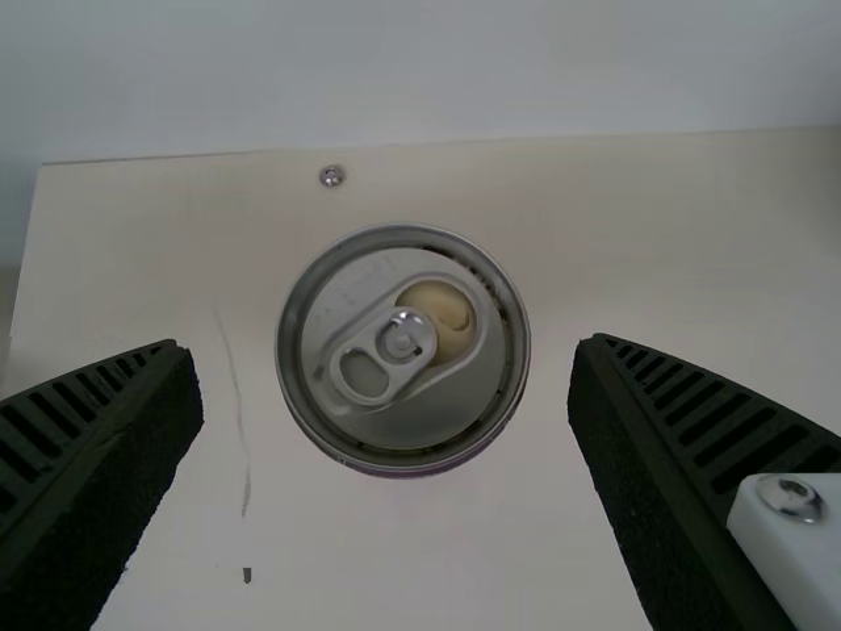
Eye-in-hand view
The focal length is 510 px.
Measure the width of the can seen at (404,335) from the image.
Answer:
The true width of the can seen at (404,335) is 54 millimetres.
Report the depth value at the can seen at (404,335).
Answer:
The estimated depth of the can seen at (404,335) from the camera is 110 millimetres.
